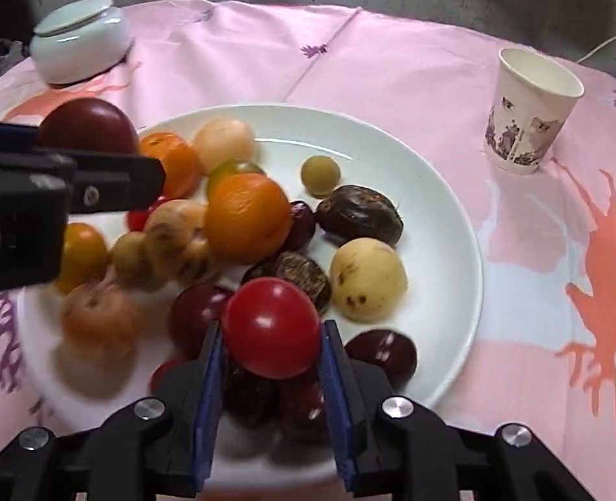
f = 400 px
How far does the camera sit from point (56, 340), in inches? 6.8 inches
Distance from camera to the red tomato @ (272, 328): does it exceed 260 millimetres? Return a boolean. false
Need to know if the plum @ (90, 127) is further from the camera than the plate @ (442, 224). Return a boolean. false
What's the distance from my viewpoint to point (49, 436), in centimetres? 6.1 centimetres
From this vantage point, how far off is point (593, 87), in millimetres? 372 millimetres
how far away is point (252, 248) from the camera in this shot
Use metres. 0.187 metres
